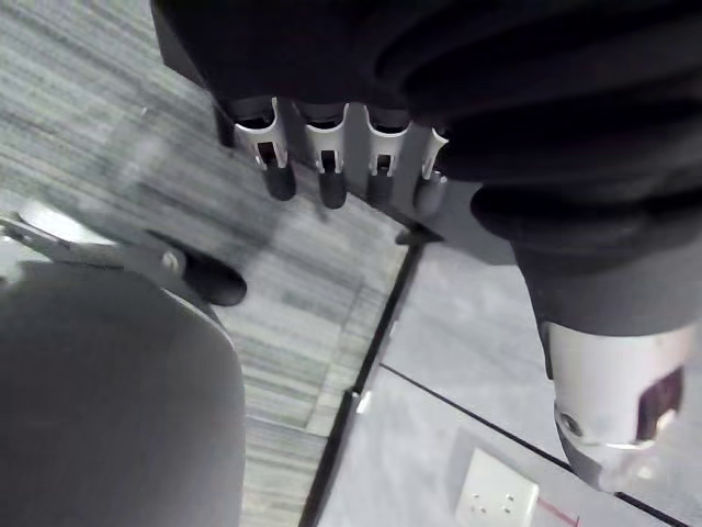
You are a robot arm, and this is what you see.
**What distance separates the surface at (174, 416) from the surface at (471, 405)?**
349 mm.

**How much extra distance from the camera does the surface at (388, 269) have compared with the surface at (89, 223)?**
202 mm.

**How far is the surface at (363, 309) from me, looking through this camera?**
675 mm.

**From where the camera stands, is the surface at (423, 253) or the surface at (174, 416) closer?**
The surface at (174, 416).

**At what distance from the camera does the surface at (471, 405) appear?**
403 mm.

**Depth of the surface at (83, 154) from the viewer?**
490 mm.

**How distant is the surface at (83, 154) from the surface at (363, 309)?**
525 mm.

